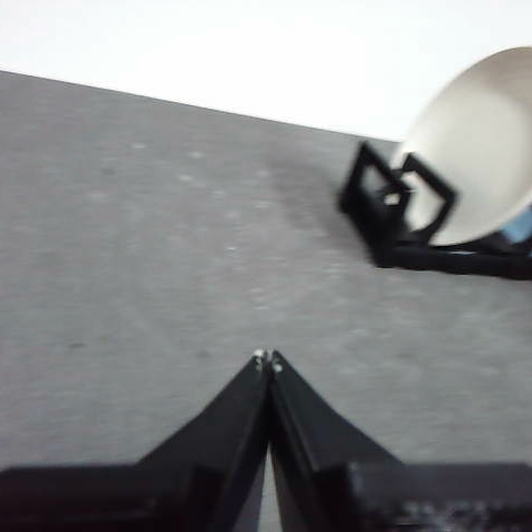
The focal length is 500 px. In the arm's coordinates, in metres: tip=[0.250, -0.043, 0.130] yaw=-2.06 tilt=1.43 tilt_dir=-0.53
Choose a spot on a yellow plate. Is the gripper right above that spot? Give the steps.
Yellow plate: pixel (492, 144)
Spot straight below the gripper: below the picture
Offset right in the picture ~ 0.225 m
Offset up in the picture ~ 0.384 m
Picture right, in the arm's axes = (cos(yaw), sin(yaw)) = (cos(-2.06), sin(-2.06)) = (-0.470, -0.883)
Picture up, in the arm's axes = (-sin(yaw), cos(yaw)) = (0.883, -0.470)
Move = offset right * picture right + offset up * picture up = 0.225 * (-0.470, -0.883) + 0.384 * (0.883, -0.470) = (0.233, -0.379) m
Target = tip + move = (0.250, -0.043) + (0.233, -0.379) = (0.483, -0.422) m
Length of the move = sqrt(0.233**2 + (-0.379)**2) = 0.445 m
Lined up (within 0.02 m)? 0.445 >= 0.02, so no
